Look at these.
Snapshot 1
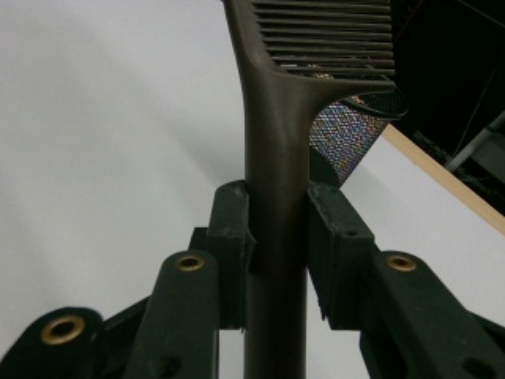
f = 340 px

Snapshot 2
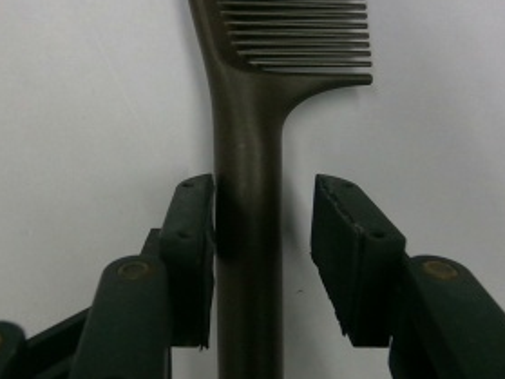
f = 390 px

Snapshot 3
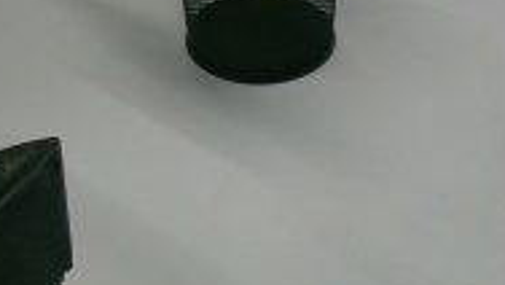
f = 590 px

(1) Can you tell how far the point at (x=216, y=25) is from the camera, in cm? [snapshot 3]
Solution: 28.4 centimetres.
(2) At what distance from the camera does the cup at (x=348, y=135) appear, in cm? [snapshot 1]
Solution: 23.9 centimetres.
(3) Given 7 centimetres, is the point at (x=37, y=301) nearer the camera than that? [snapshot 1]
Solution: No.
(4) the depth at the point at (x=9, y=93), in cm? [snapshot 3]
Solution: 30.0 centimetres.
